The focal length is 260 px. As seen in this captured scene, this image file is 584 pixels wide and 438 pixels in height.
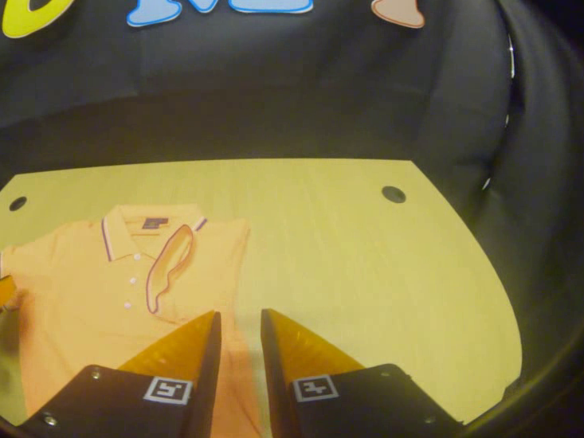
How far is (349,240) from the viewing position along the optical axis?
0.41 metres

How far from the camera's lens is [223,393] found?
212mm

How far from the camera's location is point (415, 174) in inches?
23.33

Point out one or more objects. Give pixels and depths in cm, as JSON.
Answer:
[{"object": "table", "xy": [366, 261], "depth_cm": 38.1}]

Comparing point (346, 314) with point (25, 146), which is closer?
point (346, 314)

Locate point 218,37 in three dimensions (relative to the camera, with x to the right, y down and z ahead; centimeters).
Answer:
(-11.5, -38.2, 34.7)

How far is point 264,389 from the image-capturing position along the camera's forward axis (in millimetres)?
225

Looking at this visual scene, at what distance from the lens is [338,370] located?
0.09 m

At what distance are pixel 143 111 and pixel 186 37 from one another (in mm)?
203

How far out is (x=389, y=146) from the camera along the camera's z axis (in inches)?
23.76

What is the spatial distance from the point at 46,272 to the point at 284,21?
66.5cm

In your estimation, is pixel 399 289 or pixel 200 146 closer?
pixel 399 289

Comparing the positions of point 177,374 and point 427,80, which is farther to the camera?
point 427,80

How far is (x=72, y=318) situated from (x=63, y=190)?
14.72 inches

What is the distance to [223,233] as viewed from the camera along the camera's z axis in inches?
15.12

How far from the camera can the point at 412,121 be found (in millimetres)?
553

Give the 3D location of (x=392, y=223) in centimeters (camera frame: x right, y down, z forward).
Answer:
(18.8, 1.1, 45.1)

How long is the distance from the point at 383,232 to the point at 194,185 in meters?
0.37
